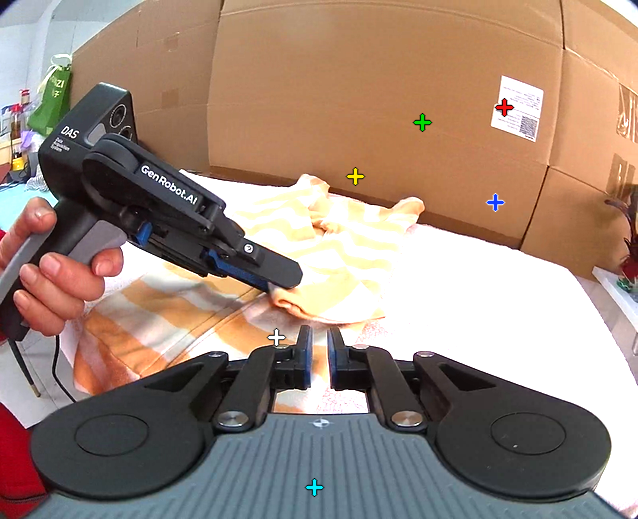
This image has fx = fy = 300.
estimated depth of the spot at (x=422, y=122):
40.8 cm
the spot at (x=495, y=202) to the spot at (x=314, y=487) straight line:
48.6 cm
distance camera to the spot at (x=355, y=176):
50.1 cm
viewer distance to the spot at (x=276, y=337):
18.0 cm
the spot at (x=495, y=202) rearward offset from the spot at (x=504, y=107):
7.4 cm
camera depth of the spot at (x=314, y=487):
4.0 cm
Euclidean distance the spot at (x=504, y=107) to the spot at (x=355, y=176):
28.2 cm
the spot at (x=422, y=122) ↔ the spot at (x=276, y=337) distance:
39.4 cm
